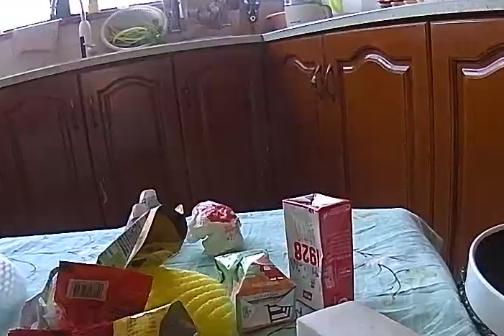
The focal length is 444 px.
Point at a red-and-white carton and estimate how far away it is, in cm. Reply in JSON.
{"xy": [319, 261], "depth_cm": 32.9}
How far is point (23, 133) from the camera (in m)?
1.334
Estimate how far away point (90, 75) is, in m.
1.380
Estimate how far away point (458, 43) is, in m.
0.783
